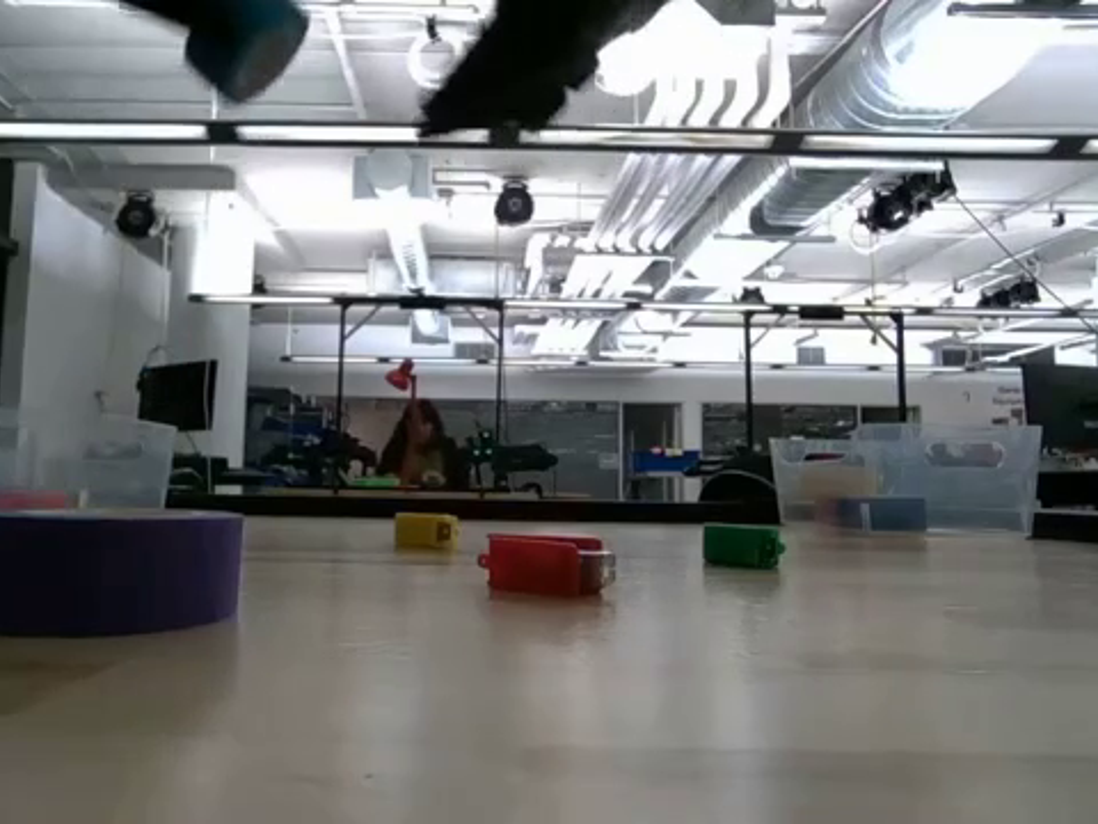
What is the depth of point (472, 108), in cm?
36.6
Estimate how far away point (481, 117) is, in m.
0.410
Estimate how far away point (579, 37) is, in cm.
34.4
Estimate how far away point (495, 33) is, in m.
0.358
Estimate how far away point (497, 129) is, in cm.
41.5
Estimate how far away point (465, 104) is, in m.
0.365
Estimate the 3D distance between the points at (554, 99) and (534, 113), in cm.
4.4
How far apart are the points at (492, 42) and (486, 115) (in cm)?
5.3
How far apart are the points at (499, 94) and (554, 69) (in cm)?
2.8
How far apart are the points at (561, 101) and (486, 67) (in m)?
0.106
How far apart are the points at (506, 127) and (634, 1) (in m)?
0.118
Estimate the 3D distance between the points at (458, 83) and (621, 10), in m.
0.085
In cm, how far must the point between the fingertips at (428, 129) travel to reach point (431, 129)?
1.7
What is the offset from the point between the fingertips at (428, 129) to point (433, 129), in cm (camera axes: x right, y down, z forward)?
0.2, -0.6, 1.6
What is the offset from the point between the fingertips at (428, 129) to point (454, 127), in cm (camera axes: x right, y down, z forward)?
1.3, -0.8, 1.8
